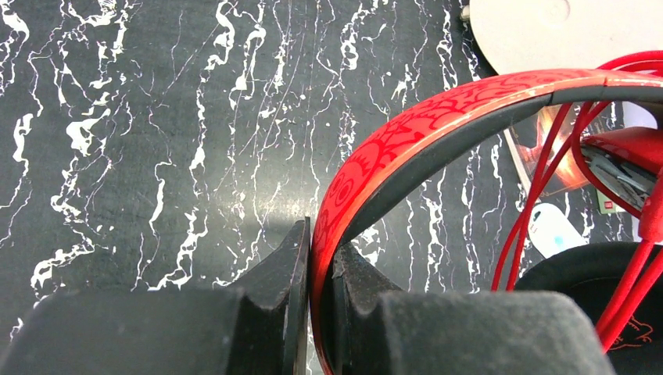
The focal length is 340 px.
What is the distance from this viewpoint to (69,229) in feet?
1.156

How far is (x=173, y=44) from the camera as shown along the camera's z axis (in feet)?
1.342

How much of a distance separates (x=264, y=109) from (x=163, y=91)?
120 millimetres

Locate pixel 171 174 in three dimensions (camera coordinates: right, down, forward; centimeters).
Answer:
(-17.7, -1.9, 38.8)

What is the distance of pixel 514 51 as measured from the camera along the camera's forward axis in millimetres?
481

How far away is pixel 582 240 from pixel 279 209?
0.494 m

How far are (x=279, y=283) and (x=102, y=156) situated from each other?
0.376m

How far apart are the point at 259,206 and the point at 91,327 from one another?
383 mm

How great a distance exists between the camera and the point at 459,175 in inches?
19.55

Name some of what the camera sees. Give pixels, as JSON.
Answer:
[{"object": "cable", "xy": [530, 195]}]

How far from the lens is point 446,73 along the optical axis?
516 millimetres

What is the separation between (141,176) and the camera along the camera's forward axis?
37.9 centimetres

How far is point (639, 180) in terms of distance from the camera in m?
0.126

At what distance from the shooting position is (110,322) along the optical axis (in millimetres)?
32

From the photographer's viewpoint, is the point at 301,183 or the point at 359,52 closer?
the point at 301,183

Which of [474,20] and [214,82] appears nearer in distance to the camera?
[214,82]

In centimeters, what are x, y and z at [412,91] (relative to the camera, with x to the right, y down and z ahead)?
(12.8, -14.6, 49.5)

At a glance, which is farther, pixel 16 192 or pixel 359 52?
pixel 359 52
